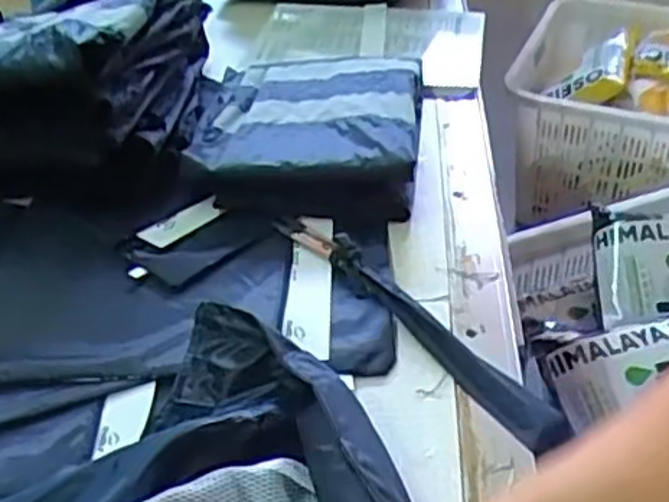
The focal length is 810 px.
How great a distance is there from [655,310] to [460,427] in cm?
94.8

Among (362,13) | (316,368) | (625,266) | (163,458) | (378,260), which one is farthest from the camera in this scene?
(625,266)

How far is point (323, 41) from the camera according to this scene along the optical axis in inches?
44.62

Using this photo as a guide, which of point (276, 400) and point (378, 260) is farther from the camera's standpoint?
point (378, 260)

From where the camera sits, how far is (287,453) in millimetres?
538

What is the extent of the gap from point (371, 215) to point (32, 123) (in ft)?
1.030

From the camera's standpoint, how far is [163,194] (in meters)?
0.766

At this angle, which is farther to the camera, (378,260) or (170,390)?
(378,260)

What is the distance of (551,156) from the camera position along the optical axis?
6.976ft

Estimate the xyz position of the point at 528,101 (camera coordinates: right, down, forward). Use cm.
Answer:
(49.6, -38.1, 206.3)

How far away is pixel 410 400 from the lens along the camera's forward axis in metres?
0.600

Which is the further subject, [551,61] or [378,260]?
[551,61]

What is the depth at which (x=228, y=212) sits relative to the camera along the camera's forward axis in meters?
0.759

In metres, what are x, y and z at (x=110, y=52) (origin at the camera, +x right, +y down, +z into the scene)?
(-0.196, -0.173, 0.710)

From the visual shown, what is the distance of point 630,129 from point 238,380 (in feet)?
5.625

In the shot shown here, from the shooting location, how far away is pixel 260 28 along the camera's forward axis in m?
1.181

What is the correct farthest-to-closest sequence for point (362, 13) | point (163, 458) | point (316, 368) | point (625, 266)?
point (625, 266) → point (362, 13) → point (316, 368) → point (163, 458)

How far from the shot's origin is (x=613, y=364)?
3.976 feet

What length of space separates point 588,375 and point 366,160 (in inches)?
25.09

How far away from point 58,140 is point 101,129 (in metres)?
0.040

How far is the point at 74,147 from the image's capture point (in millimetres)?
730

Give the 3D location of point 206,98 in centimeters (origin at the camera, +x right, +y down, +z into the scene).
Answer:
(-14.6, -17.5, 93.2)

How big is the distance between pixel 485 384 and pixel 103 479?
0.279 metres
